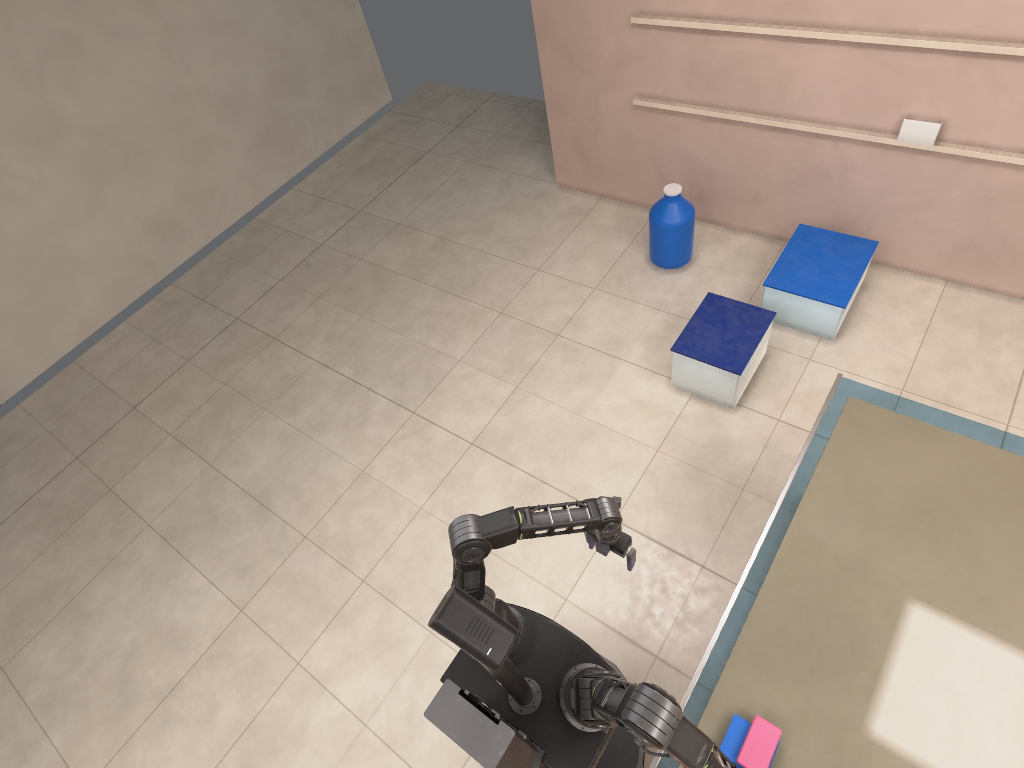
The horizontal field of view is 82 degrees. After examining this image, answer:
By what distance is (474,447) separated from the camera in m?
3.294

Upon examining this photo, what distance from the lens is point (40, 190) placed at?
3998 mm

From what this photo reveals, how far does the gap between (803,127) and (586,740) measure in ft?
10.348

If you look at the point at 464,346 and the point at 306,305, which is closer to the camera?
the point at 464,346

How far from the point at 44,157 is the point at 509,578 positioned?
4.099 m

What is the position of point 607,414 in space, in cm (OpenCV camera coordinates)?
(52.5, 16.8, 326.4)

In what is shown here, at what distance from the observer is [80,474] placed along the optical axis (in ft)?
12.193

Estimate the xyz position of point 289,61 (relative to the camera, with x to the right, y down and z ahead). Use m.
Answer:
(-1.896, -2.749, 5.060)

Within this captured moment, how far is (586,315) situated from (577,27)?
5.657 feet

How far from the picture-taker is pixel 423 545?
2991mm

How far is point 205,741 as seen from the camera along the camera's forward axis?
261.2cm

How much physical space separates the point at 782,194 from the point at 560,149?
1596 millimetres

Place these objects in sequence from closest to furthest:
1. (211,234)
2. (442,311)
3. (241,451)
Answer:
1. (241,451)
2. (442,311)
3. (211,234)

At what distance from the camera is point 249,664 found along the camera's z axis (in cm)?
278.5

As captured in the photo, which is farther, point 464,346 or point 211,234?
point 211,234

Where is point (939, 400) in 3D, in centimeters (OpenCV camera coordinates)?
(212.6, 8.2, 295.3)

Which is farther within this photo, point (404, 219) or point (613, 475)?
point (404, 219)

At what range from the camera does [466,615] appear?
1.029 meters

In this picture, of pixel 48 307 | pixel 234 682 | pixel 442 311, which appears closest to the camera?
pixel 234 682

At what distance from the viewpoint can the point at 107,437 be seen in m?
3.871

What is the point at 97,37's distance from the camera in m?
3.945

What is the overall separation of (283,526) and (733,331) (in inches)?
102.29

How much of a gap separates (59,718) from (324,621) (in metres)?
1.308
